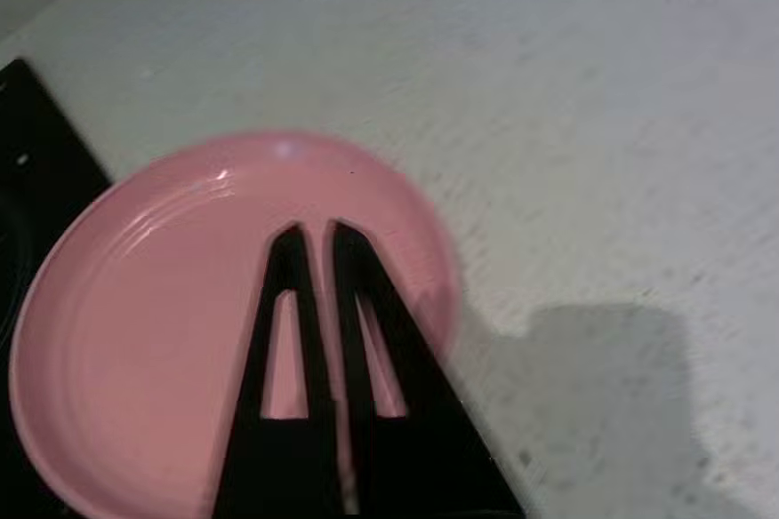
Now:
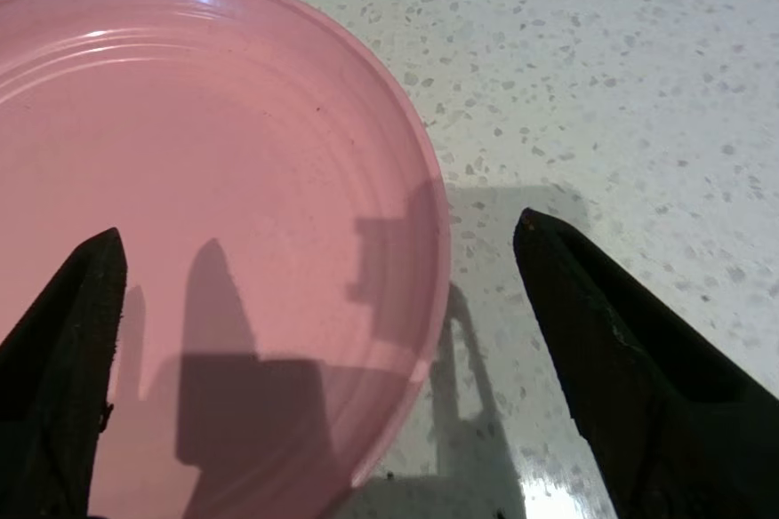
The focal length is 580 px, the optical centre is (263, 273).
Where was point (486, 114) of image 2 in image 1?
[464, 198]
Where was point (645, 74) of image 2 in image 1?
[570, 156]
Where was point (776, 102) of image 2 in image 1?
[661, 163]
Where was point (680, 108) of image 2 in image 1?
[598, 176]
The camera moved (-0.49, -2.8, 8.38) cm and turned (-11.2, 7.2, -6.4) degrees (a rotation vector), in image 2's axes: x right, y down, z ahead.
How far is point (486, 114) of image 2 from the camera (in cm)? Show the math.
Same point in image 1: (464, 198)
Lens distortion: small
Corrected for the turn = (464, 198) rotated by (11.2, -7.2, 6.4) degrees = (405, 103)
Shift in x = 405 - 486 = -81 px
Pixels from centre = 405 - 263 = 142 px
Depth = (focal length × move right - pixels from centre × move ahead) / shift = (580 × (-0.49) - 142 × 8.38) / (-81) = (-284.2 - 1189.96) / (-81) = -1474.16 / (-81) = 18.2 cm
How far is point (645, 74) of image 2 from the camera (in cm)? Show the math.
Same point in image 1: (570, 156)
Lens distortion: small
Corrected for the turn = (570, 156) rotated by (11.2, -7.2, 6.4) degrees = (512, 74)
Shift in x = 512 - 645 = -133 px
Pixels from centre = 512 - 263 = 249 px
Depth = (focal length × move right - pixels from centre × move ahead) / shift = (580 × (-0.49) - 249 × 8.38) / (-133) = (-284.2 - 2086.62) / (-133) = -2370.82 / (-133) = 17.8 cm
